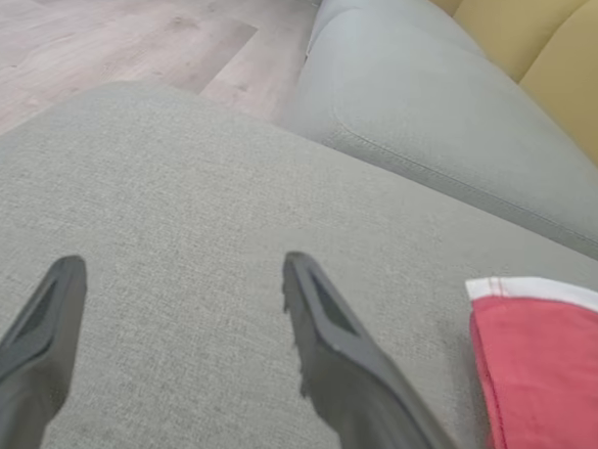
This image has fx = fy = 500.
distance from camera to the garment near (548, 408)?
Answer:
25.9 cm
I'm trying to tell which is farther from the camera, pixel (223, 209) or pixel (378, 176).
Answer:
pixel (378, 176)
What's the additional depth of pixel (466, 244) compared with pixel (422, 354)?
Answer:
14.1 cm
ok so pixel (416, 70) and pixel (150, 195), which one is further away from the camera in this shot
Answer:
pixel (416, 70)
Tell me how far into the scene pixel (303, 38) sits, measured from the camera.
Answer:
262.2 cm
